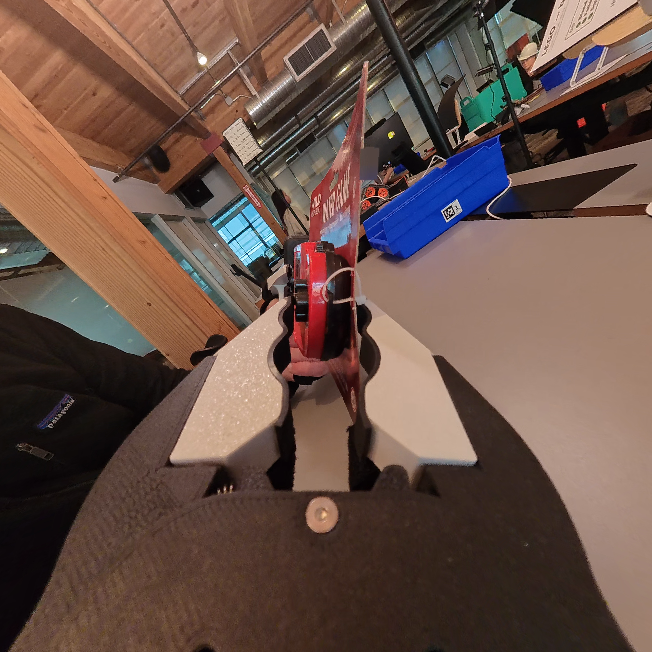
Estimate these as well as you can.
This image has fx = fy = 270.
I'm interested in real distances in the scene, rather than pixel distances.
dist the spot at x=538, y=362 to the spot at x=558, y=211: 1 foot
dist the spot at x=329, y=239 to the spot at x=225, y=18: 16 feet
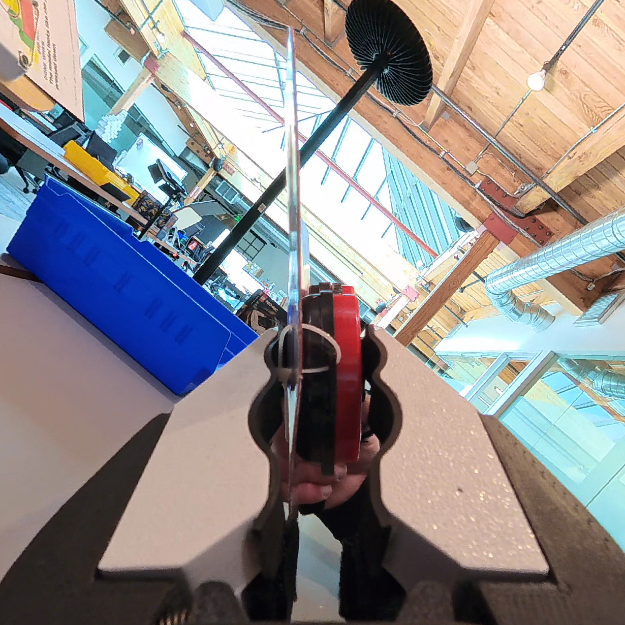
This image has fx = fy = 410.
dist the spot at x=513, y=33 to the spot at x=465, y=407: 13 feet
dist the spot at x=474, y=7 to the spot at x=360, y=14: 6 feet
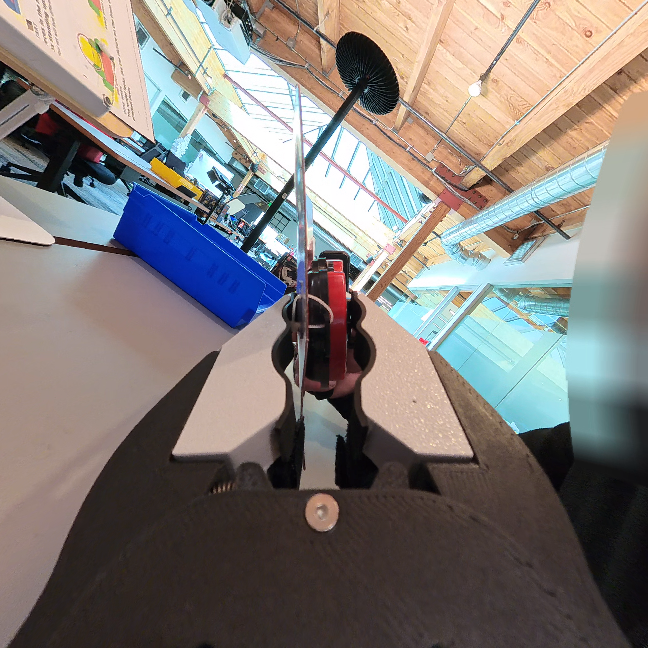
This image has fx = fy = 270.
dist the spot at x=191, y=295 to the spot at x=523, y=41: 11 feet
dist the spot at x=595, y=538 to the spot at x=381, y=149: 15 feet
